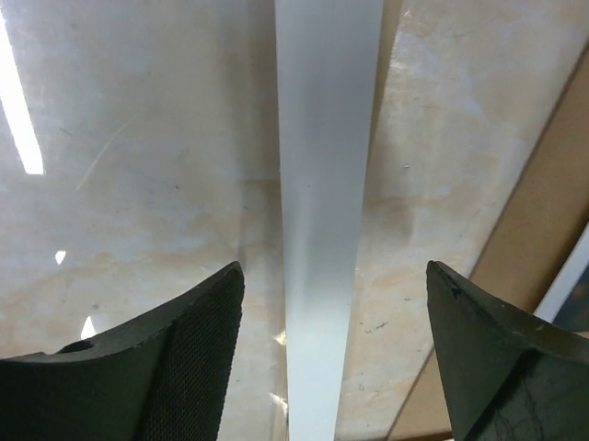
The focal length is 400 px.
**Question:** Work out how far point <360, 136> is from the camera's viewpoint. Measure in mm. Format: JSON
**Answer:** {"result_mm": 122}

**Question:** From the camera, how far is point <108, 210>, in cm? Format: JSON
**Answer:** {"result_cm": 13.6}

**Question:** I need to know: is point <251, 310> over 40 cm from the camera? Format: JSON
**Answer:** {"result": false}

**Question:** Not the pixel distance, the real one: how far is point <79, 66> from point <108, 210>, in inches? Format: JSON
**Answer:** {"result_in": 1.8}

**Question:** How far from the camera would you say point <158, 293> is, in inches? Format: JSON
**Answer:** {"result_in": 6.3}

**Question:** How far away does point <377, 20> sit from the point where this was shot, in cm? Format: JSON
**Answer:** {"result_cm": 10.4}

